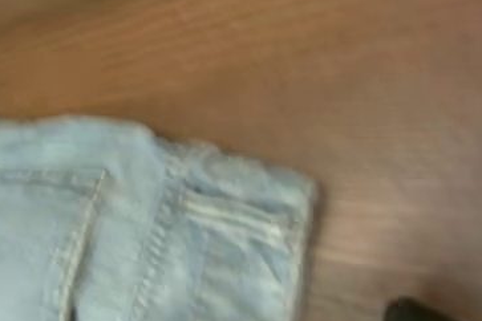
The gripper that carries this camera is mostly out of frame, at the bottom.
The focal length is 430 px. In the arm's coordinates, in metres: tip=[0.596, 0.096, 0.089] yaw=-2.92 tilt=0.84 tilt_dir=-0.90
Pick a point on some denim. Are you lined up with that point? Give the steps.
Denim: pixel (120, 235)
Going straight down, the gripper lands at: (282, 310)
Error right in the picture ~ -0.081 m
Error up in the picture ~ 0.035 m
Picture right, in the arm's axes = (cos(yaw), sin(yaw)) = (cos(-2.92), sin(-2.92)) = (-0.976, -0.220)
Picture up, in the arm's axes = (-sin(yaw), cos(yaw)) = (0.220, -0.976)
Move = error right * picture right + error up * picture up = -0.081 * (-0.976, -0.220) + 0.035 * (0.220, -0.976) = (0.087, -0.016) m
Target = tip + move = (0.596, 0.096) + (0.087, -0.016) = (0.683, 0.080) m
Length of the move = sqrt(0.087**2 + (-0.016)**2) = 0.088 m
Lined up (within 0.02 m)? 0.088 >= 0.02, so no
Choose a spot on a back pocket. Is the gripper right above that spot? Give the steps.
Back pocket: pixel (7, 242)
Going straight down, the gripper lands at: (282, 310)
Error right in the picture ~ -0.162 m
Error up in the picture ~ 0.035 m
Picture right, in the arm's axes = (cos(yaw), sin(yaw)) = (cos(-2.92), sin(-2.92)) = (-0.976, -0.220)
Picture up, in the arm's axes = (-sin(yaw), cos(yaw)) = (0.220, -0.976)
Move = error right * picture right + error up * picture up = -0.162 * (-0.976, -0.220) + 0.035 * (0.220, -0.976) = (0.166, 0.001) m
Target = tip + move = (0.596, 0.096) + (0.166, 0.001) = (0.762, 0.097) m
Length of the move = sqrt(0.166**2 + 0.001**2) = 0.166 m
Lined up (within 0.02 m)? 0.166 >= 0.02, so no
